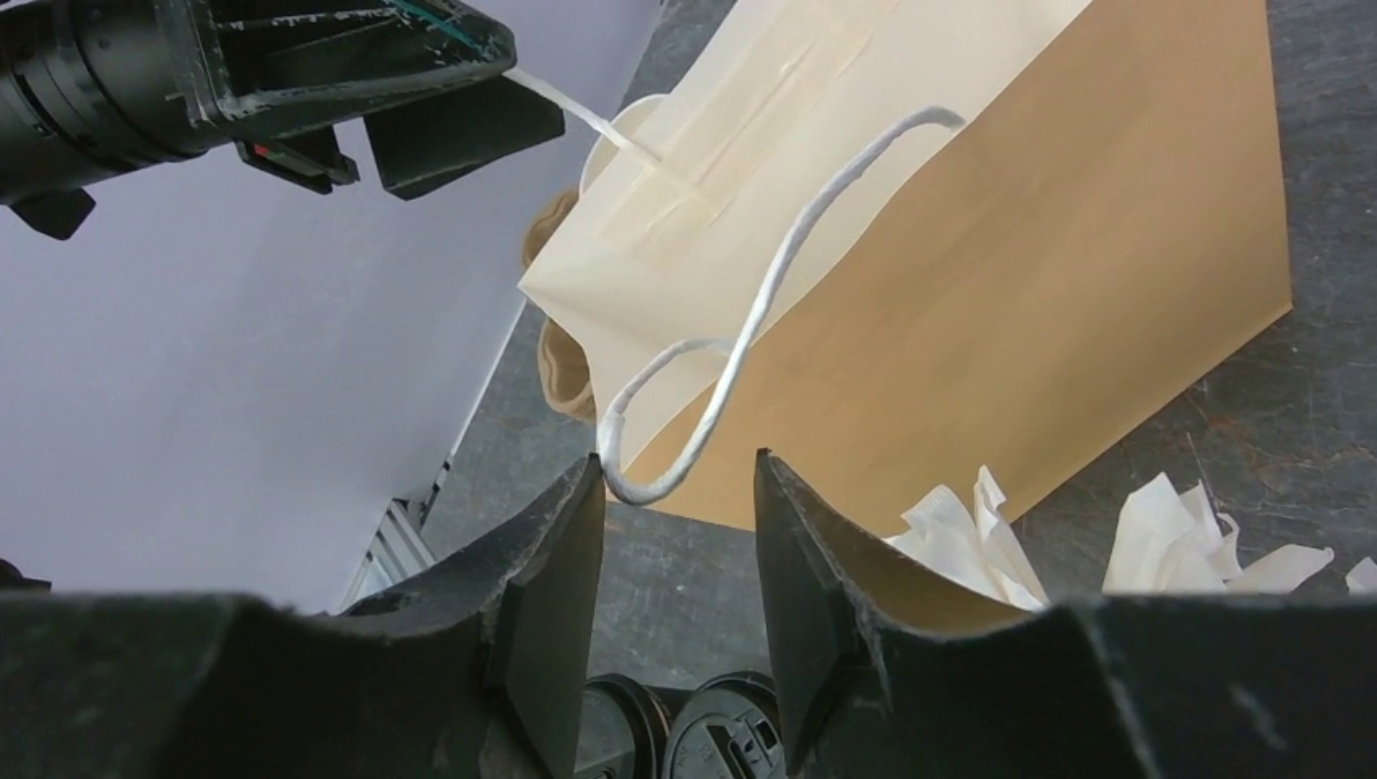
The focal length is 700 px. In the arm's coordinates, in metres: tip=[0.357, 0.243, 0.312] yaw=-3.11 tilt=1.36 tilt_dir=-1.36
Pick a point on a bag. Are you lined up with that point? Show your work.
Bag: pixel (1040, 268)
Spot straight below the gripper: (1054, 600)
Error right in the picture ~ 0.059 m
Error up in the picture ~ 0.077 m
Picture right, in the arm's axes = (cos(yaw), sin(yaw)) = (cos(-3.11), sin(-3.11)) = (-1.000, -0.032)
Picture up, in the arm's axes = (-sin(yaw), cos(yaw)) = (0.032, -1.000)
Move = error right * picture right + error up * picture up = 0.059 * (-1.000, -0.032) + 0.077 * (0.032, -1.000) = (-0.057, -0.079) m
Target = tip + move = (0.357, 0.243) + (-0.057, -0.079) = (0.300, 0.164) m
Distance to move = sqrt((-0.057)**2 + (-0.079)**2) = 0.097 m
Lined up (within 0.02 m)? 0.097 >= 0.02, so no
